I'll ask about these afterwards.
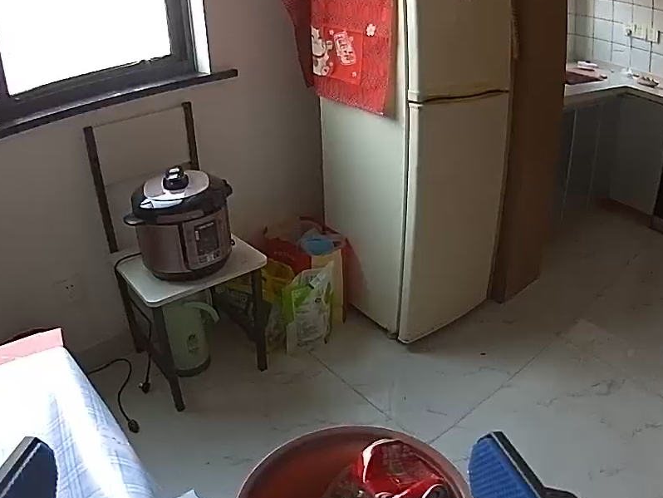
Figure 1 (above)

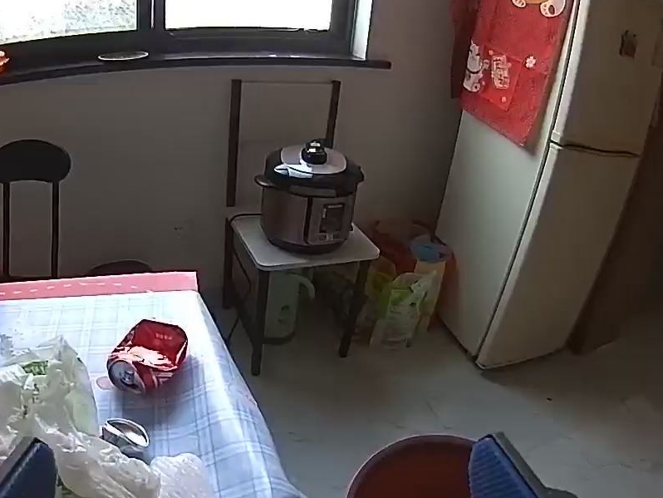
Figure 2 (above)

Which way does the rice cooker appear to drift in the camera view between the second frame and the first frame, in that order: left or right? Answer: Left.
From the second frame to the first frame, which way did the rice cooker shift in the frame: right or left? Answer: Left.
